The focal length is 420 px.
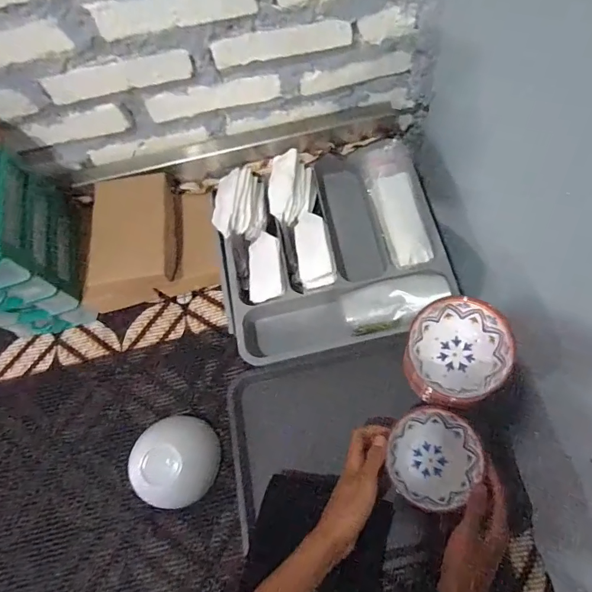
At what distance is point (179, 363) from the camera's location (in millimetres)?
689

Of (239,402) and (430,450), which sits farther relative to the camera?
(239,402)

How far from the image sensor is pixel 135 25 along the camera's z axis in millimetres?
557

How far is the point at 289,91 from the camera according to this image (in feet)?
2.178

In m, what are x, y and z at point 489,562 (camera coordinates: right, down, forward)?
(0.208, 0.286, 0.425)

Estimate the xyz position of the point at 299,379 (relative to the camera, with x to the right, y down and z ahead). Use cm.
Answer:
(0.8, 12.8, 64.6)

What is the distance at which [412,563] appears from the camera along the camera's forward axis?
1.675 feet

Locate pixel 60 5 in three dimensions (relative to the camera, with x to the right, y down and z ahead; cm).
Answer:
(-26.4, -33.0, 52.7)

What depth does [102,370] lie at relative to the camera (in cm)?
70.3

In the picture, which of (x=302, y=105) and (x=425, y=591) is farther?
(x=302, y=105)

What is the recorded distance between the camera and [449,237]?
2.561 feet

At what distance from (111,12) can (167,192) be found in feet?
0.797

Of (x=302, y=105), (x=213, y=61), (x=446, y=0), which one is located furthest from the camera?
(x=302, y=105)

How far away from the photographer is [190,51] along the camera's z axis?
59.2 centimetres

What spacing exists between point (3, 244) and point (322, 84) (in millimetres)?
489

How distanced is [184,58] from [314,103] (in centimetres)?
20.1

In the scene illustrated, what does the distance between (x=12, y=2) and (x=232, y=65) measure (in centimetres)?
24.6

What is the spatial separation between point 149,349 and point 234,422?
193 mm

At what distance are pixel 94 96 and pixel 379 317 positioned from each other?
507 millimetres

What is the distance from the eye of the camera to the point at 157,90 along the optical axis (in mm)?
644

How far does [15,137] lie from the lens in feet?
2.156

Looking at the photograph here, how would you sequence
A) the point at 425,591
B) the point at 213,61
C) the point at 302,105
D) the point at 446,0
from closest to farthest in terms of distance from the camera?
1. the point at 425,591
2. the point at 446,0
3. the point at 213,61
4. the point at 302,105

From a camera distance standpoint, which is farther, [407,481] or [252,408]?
[252,408]
